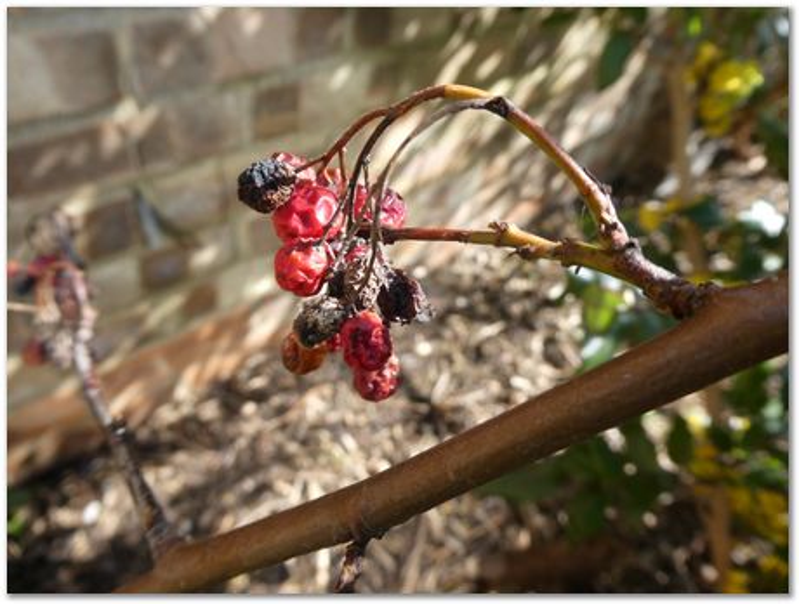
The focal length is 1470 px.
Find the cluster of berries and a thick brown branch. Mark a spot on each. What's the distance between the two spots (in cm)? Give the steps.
Cluster of berries: pixel (327, 283), depth ≈ 30.8 cm
Thick brown branch: pixel (502, 441), depth ≈ 28.5 cm
Offset in the image plane ≈ 4.7 cm
Depth offset = 30.8 - 28.5 = 2.3 cm
Straight-line distance = sqrt(offset in the image plane^2 + depth offset^2) = sqrt(4.7^2 + 2.3^2) = 5.2 cm
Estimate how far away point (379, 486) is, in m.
0.291
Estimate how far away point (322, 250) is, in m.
0.307
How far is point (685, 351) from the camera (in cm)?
27.6
